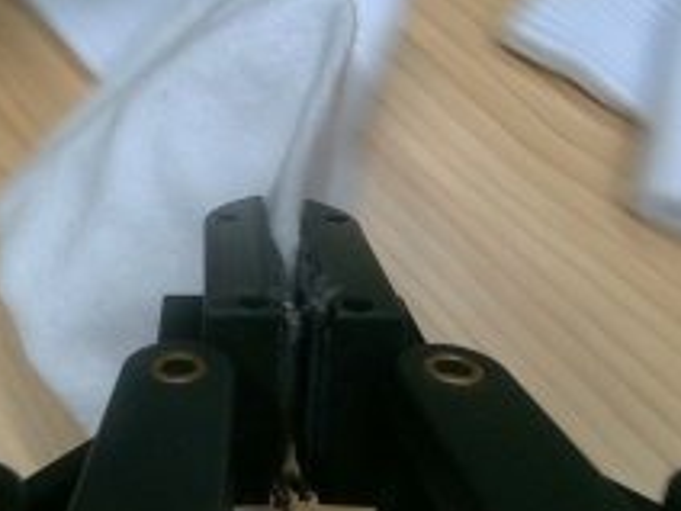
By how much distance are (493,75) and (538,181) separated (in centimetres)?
3.2

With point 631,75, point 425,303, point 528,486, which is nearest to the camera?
point 528,486

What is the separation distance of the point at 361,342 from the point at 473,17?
5.53 inches

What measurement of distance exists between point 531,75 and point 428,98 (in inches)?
1.10

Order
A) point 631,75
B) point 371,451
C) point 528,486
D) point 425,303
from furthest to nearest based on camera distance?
point 631,75 > point 425,303 > point 371,451 > point 528,486

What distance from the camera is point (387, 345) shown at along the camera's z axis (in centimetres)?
7.8

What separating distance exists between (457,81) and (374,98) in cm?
2.2

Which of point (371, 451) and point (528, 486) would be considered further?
point (371, 451)

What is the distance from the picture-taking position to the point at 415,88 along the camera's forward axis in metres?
0.179

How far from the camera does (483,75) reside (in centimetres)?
18.5

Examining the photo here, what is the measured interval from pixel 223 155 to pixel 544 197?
0.281ft

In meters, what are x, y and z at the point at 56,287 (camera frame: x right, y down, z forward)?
(-0.052, 0.006, 0.121)

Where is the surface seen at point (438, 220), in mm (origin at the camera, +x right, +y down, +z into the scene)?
(21, -8, 164)

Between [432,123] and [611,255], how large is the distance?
0.049 metres

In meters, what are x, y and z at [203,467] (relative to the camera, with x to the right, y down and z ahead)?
(-0.011, 0.018, 0.058)

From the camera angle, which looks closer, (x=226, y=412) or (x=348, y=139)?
(x=226, y=412)

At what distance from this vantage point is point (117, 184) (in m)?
0.122

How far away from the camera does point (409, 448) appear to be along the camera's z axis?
72mm

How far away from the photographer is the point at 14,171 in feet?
0.502

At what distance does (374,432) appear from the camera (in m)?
0.080

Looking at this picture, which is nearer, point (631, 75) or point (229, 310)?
point (229, 310)

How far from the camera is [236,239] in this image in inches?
3.63

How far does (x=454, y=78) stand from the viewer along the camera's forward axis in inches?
7.19
